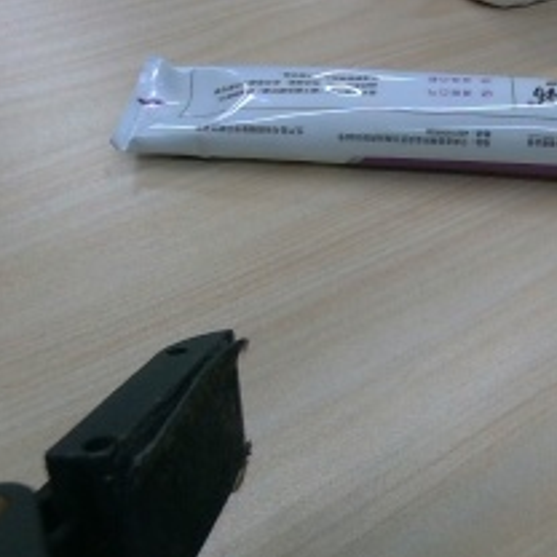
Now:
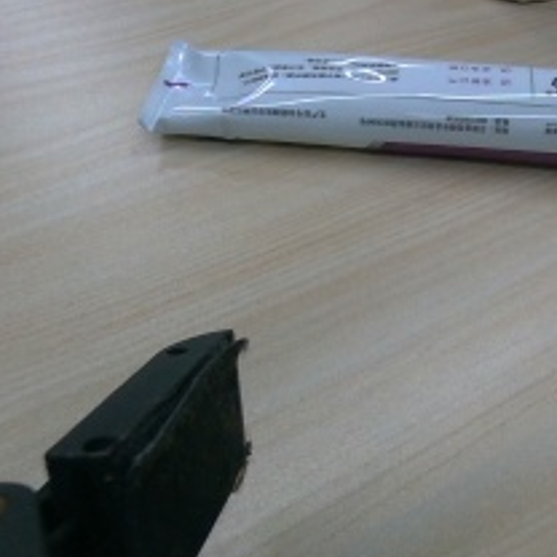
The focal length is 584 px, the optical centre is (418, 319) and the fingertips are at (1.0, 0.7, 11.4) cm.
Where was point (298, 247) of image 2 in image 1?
[277, 268]
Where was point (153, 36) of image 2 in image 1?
[129, 50]
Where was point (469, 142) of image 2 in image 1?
[451, 156]
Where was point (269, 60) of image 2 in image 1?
[244, 75]
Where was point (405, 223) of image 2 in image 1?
[387, 240]
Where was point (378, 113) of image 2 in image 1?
[357, 128]
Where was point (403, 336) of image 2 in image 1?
[386, 358]
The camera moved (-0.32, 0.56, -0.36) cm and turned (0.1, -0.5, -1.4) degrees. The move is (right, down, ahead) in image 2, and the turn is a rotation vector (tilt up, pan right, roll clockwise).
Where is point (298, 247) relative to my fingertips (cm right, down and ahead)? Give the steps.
In image 1: (277, 268)
Lens distortion: small
Without the rotation = (277, 268) rotated by (-0.1, 0.5, 1.4) degrees = (284, 266)
Parallax in y = 266 - 247 = 19 px
Pixels from centre = 266 - 319 = -53 px
Depth = (focal length * move down - pixels from centre * move ahead) / parallax = (584 * 0.56 - (-53) * (-0.36)) / 19 = (327.04 - 19.08) / 19 = 307.96 / 19 = 16.2 cm
Right of the camera = (x - centre x) * depth / focal length = (298 - 418) * 16.2 / 584 = -3.3 cm
Down from the camera = (y - centre y) * depth / focal length = (247 - 319) * 16.2 / 584 = -2.0 cm
From the fingertips = (right, down, depth) - fingertips = (-3.3, -2.0, 16.2) - (1.0, 0.7, 11.4) = (-4.3, -2.7, 4.8) cm
Is that point where the fingertips would close? no
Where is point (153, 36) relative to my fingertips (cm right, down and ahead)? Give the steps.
In image 1: (129, 50)
Lens distortion: small, but the shift is too small to rely on once the turn is undone
Estimated depth: about 21.7 cm
Right of the camera: about -9.9 cm
Down from the camera: about -10.7 cm
From the fingertips = (right, down, depth) - fingertips = (-9.9, -10.7, 21.7) - (1.0, 0.7, 11.4) = (-10.9, -11.4, 10.3) cm
Is that point where the fingertips would close? no
